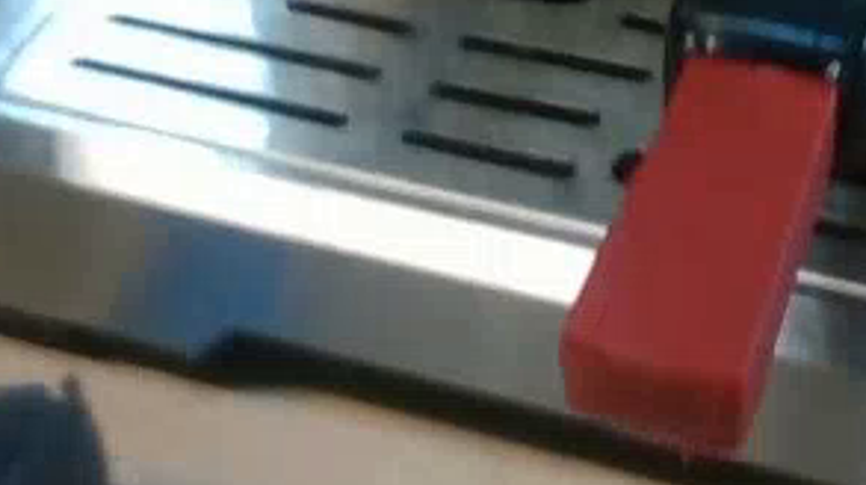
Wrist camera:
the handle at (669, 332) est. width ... 2.1cm
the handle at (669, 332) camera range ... 19.5cm
